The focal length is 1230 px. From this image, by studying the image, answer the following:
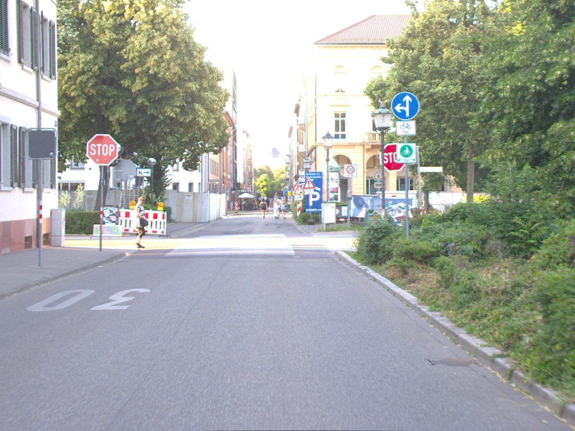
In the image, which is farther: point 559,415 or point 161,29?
point 161,29

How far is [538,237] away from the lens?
21.7 metres

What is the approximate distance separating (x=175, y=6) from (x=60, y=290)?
34827 millimetres

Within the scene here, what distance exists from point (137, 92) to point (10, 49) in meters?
23.4

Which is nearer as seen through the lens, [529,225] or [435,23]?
[529,225]

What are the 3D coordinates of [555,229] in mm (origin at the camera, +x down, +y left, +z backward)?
(247, -4679, -21493)

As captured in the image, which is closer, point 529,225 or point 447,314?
point 447,314

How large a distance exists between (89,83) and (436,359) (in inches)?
1616

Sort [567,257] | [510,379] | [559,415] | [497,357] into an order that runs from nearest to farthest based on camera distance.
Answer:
[559,415] → [510,379] → [497,357] → [567,257]

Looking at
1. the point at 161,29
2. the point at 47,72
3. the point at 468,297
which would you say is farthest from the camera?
the point at 161,29

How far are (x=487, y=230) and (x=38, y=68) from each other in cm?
1466

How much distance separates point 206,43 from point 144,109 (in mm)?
3900

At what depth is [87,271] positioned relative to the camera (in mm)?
27078

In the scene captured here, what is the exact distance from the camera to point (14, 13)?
104ft

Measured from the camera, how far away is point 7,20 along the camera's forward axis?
30.4m

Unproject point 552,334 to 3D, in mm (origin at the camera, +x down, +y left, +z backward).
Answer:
(979, -2181, -10136)

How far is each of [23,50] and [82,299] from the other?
568 inches

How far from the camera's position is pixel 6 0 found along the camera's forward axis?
99.9 ft

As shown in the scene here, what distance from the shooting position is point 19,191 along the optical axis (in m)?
31.6

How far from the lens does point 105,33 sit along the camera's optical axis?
173 ft

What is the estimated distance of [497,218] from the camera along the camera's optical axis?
2720 cm

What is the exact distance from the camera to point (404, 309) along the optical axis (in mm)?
17724

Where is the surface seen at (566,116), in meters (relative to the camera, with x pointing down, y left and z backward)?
(-2.09, -5.95, -26.21)
